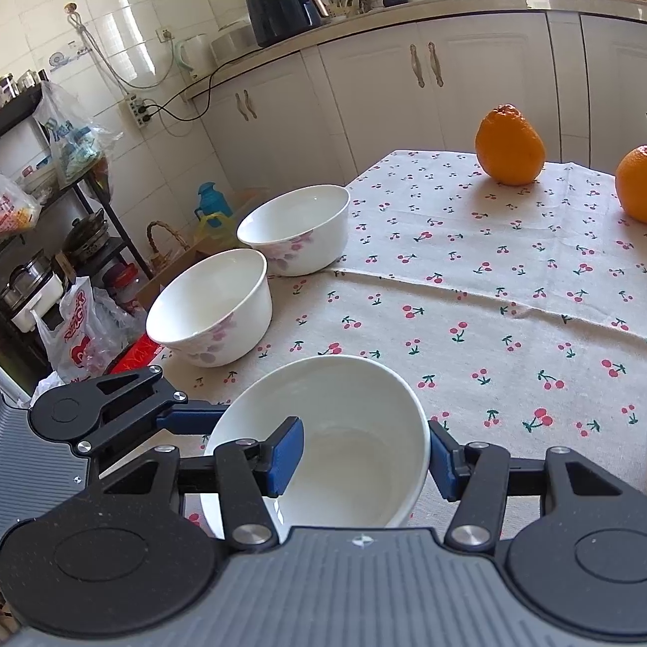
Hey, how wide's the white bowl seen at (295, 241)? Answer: 8.2 centimeters
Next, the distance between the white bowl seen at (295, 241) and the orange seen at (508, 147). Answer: 24.8 centimeters
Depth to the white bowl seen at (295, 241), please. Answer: 28.7 centimeters
